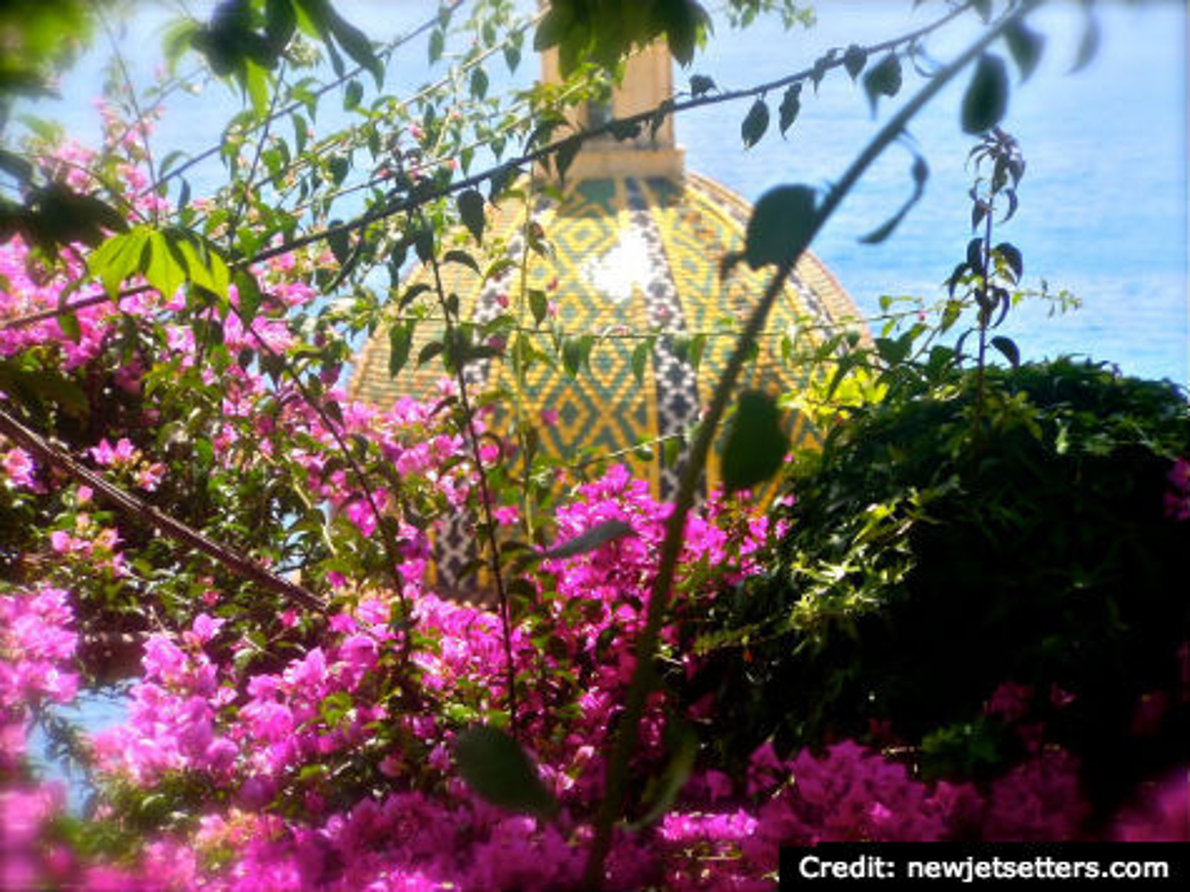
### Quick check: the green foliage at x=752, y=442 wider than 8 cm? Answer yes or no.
No.

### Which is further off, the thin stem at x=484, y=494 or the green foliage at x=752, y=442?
The thin stem is further away.

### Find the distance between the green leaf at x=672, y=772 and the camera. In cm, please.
Estimated at 109.7 cm.

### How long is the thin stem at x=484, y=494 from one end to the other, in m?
About 0.516 m.

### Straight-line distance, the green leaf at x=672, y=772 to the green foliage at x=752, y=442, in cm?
Estimated: 19.8 cm.

